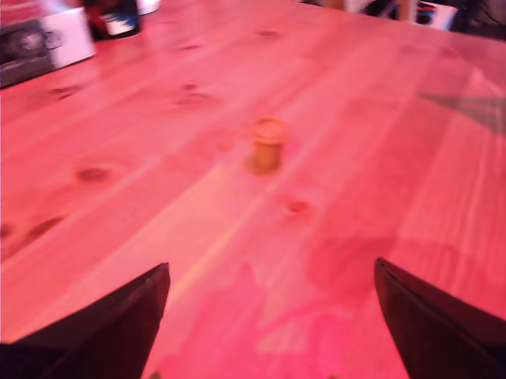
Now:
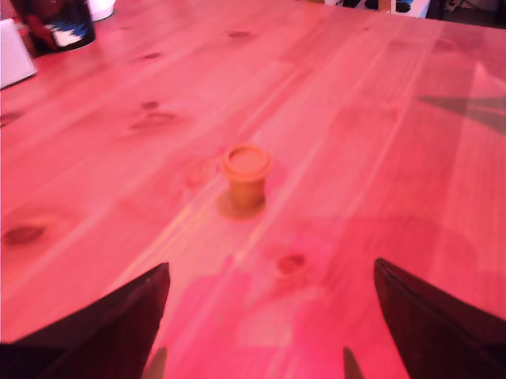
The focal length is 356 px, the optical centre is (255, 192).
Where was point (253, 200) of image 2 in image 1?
[271, 163]
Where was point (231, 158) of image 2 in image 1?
[257, 125]
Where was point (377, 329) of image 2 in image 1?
[360, 254]
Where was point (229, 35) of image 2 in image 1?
[259, 33]
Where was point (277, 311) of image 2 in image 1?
[285, 237]
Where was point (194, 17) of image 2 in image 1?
[228, 17]
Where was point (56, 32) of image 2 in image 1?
[109, 22]
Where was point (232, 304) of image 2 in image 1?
[251, 230]
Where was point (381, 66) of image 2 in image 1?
[390, 67]
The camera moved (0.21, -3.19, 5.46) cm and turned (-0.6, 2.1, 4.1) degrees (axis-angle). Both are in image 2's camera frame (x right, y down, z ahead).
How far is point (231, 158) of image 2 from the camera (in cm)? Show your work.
In image 1: (257, 125)
Lens distortion: small
Without the rotation = (257, 125) rotated by (0.6, -2.1, -4.1) degrees = (239, 122)
Parallax in y = 122 − 158 = -36 px
Pixels from centre = 122 − 192 = -70 px
Depth = (focal length × move down − pixels from centre × move ahead) ÷ parallax = (356 × (-3.19) − (-70) × 5.46) ÷ (-36) = (-1135.64 − (-382.2)) ÷ (-36) = -753.44 ÷ (-36) = 20.9 cm
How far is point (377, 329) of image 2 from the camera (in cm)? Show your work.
In image 1: (360, 254)
Lens distortion: small
Without the rotation = (360, 254) rotated by (0.6, -2.1, -4.1) degrees = (350, 242)
Parallax in y = 242 − 329 = -87 px
Pixels from centre = 242 − 192 = 50 px
Depth = (focal length × move down − pixels from centre × move ahead) ÷ parallax = (356 × (-3.19) − 50 × 5.46) ÷ (-87) = (-1135.64 − 273) ÷ (-87) = -1408.64 ÷ (-87) = 16.2 cm
